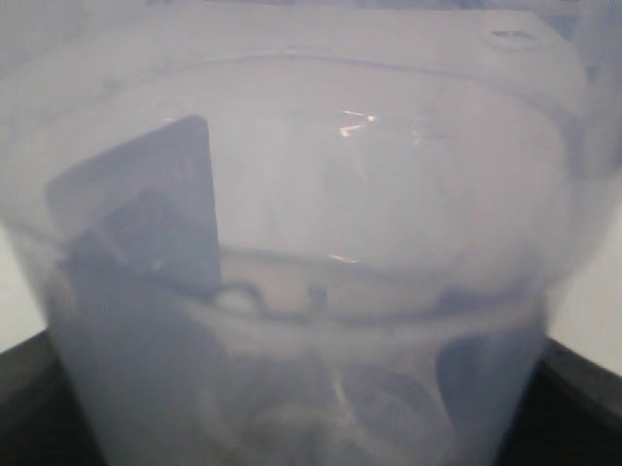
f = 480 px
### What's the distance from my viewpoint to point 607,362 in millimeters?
183 millimetres

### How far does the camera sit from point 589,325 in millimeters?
199 millimetres

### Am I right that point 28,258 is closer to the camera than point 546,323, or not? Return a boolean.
False

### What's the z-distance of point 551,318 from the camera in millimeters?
204 millimetres

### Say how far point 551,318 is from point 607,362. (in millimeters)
26 millimetres

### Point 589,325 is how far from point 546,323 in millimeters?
17 millimetres

